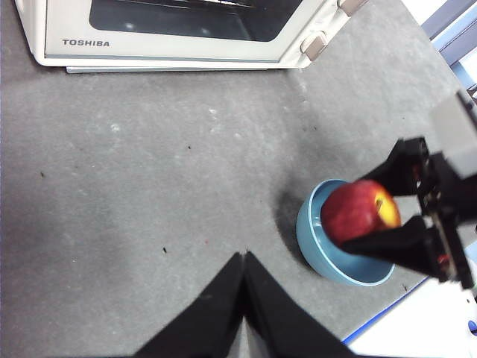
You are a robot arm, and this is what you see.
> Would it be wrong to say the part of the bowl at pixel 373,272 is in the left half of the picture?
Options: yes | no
yes
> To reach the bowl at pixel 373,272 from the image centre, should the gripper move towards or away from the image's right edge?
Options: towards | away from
towards
